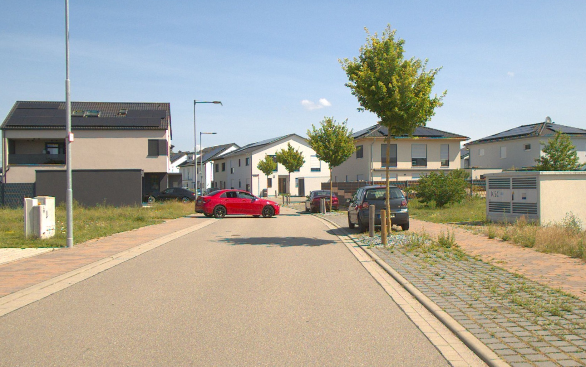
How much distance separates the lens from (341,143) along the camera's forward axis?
111 feet

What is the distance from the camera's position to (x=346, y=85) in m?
16.1

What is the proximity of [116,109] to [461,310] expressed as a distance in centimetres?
5199

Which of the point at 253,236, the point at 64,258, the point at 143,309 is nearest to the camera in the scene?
the point at 143,309

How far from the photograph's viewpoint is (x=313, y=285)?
8.87 m

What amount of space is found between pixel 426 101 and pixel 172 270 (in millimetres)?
7852

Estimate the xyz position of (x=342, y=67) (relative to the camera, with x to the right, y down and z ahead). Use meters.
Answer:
(1.38, -3.09, 16.11)

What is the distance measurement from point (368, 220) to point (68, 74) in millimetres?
9661

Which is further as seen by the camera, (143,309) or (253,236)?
(253,236)

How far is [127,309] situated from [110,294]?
1.16 metres

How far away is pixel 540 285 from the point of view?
8.26m

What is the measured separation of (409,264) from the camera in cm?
1090

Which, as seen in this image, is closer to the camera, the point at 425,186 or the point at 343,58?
the point at 343,58

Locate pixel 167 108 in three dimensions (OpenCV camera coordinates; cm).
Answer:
(-1200, -680, 5550)

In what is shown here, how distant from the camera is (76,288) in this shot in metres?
8.74

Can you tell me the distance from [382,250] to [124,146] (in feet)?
137

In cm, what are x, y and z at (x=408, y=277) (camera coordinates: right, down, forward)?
(190, 147, 943)

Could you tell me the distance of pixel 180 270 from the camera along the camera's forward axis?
10.4 meters

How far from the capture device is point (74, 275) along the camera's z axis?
9929mm

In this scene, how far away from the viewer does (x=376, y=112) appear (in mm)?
15328

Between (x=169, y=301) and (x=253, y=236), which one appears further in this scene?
(x=253, y=236)

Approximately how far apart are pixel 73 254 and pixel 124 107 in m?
44.9

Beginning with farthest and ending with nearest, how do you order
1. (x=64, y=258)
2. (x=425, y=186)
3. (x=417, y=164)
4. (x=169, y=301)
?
1. (x=417, y=164)
2. (x=425, y=186)
3. (x=64, y=258)
4. (x=169, y=301)
